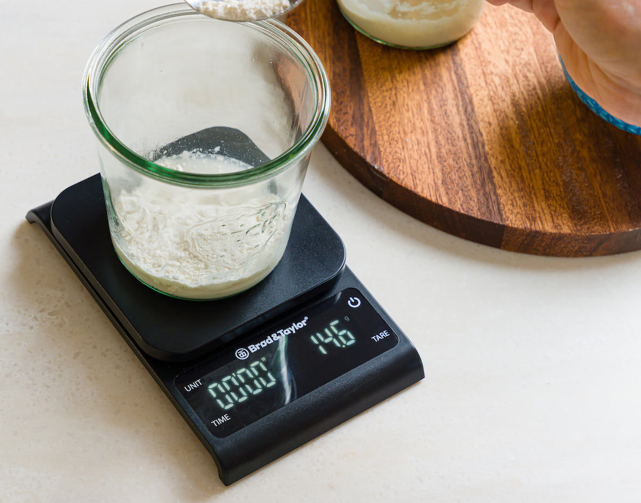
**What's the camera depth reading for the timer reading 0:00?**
47.7cm from the camera.

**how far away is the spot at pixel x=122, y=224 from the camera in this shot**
I'd estimate 46.7cm.

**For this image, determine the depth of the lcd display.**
Maybe 48.5cm.

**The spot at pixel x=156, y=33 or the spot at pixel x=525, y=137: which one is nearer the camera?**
The spot at pixel x=156, y=33 is closer.

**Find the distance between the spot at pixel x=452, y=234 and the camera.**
Its depth is about 55.7cm.

